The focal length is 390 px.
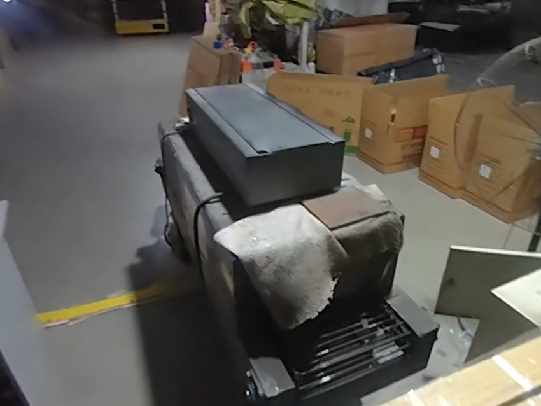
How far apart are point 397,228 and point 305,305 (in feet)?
1.185

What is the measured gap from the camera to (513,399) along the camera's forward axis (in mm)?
828

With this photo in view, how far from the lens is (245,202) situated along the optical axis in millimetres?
1148

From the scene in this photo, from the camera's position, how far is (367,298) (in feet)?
3.897

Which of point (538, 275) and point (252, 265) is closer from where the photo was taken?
point (252, 265)

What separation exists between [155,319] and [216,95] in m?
1.336

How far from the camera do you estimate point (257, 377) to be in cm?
101.1

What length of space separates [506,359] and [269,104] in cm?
110.4

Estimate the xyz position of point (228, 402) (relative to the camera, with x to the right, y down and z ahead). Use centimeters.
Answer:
(-15.9, 75.9, 147.0)

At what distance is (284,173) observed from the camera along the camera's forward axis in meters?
1.152

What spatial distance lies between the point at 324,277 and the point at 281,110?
67.1 cm

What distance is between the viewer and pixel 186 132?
1.659 m

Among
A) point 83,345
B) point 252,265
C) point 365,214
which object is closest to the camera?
point 252,265

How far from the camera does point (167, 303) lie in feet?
7.234

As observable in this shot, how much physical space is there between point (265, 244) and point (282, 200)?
0.214 m

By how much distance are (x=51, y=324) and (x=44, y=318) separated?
0.046 meters

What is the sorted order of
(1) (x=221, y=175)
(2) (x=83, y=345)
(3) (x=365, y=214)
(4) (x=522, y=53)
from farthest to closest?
(2) (x=83, y=345)
(4) (x=522, y=53)
(1) (x=221, y=175)
(3) (x=365, y=214)

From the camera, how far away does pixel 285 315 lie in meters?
1.020

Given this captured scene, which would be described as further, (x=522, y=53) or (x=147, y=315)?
(x=147, y=315)

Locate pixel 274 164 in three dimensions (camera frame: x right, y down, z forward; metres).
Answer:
(0.012, -0.112, 1.129)

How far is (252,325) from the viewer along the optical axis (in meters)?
1.033

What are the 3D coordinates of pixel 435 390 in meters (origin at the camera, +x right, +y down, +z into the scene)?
(0.363, 0.414, 0.853)

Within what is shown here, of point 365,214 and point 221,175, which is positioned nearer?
point 365,214
